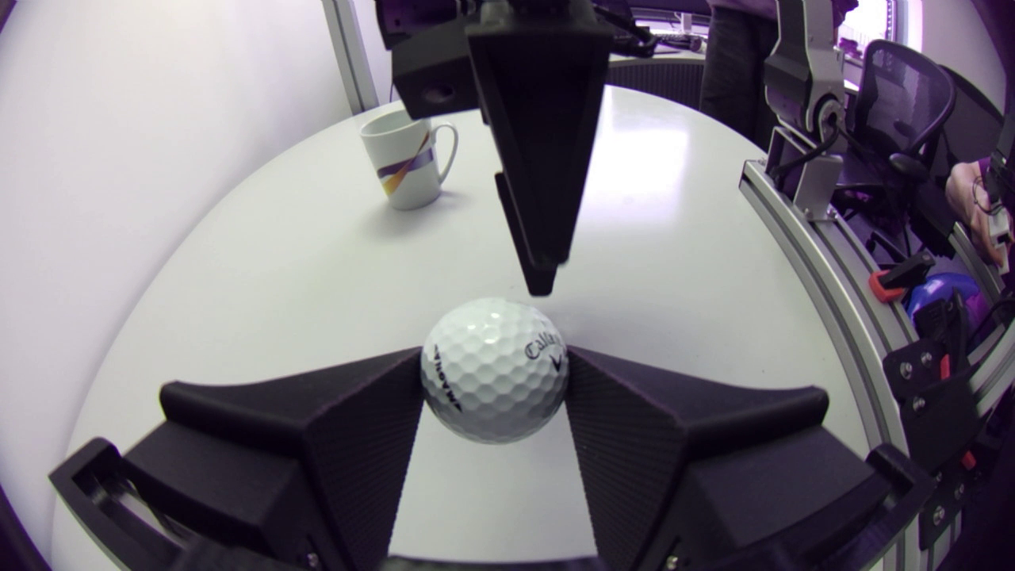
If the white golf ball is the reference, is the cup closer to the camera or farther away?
Farther

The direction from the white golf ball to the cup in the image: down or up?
Up

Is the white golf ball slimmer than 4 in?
Yes

